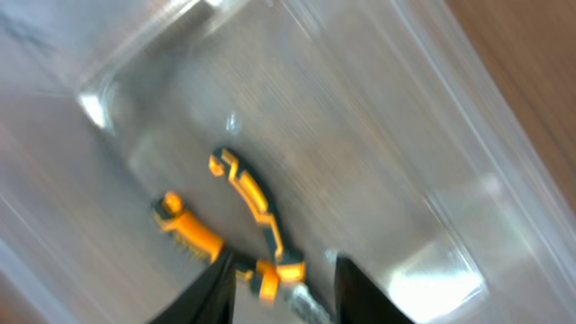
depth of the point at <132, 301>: 0.227 m
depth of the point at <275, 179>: 0.211 m
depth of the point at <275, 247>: 0.199 m
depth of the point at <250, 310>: 0.226 m
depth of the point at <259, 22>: 0.197 m
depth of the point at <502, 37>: 0.195 m
